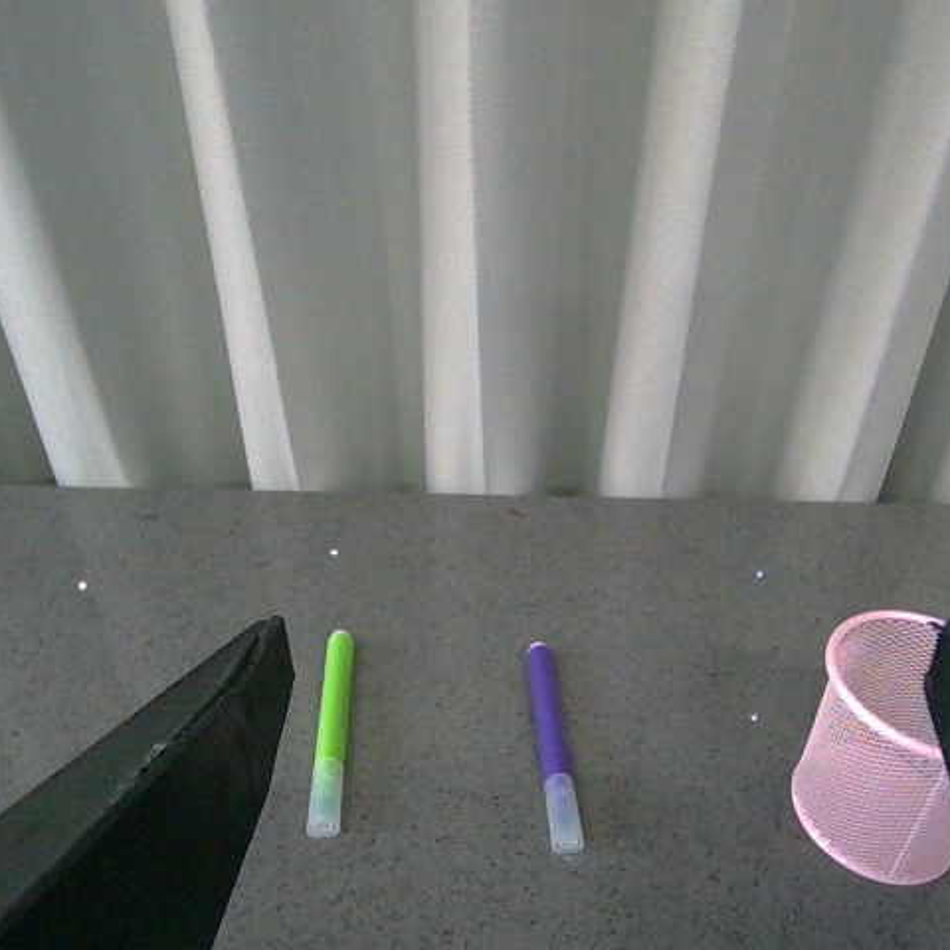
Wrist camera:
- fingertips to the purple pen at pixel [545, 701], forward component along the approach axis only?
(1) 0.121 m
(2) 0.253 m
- 2
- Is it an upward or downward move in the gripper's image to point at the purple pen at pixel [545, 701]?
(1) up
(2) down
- 2
